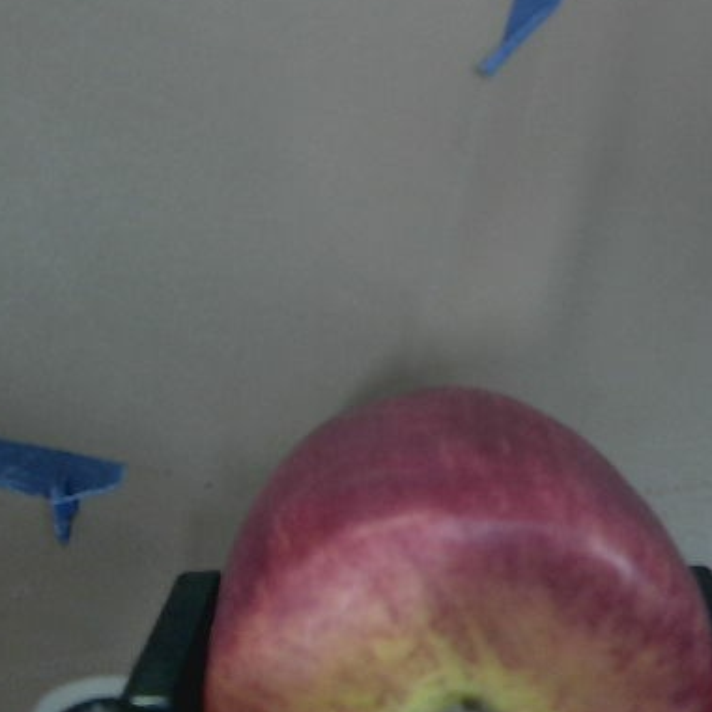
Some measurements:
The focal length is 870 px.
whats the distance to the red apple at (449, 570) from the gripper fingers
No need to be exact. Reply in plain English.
Right now, the red apple at (449, 570) is 0.05 m from the gripper tips.
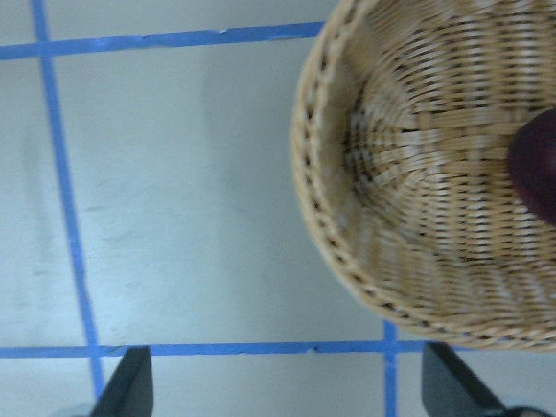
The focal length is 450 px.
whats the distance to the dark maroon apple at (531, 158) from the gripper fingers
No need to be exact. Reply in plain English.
Right now, the dark maroon apple at (531, 158) is 0.21 m from the gripper tips.
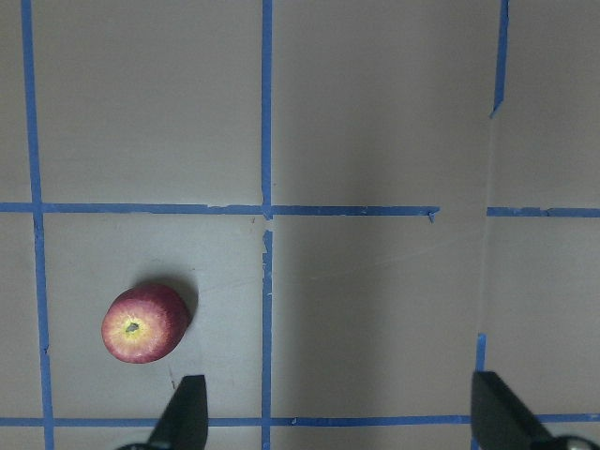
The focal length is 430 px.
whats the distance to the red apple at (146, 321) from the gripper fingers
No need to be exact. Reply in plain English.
Right now, the red apple at (146, 321) is 0.30 m from the gripper tips.
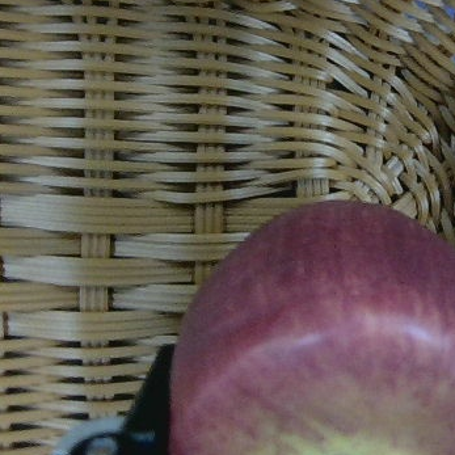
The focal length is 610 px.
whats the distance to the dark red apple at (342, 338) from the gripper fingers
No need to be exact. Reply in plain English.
Right now, the dark red apple at (342, 338) is 0.05 m from the gripper tips.
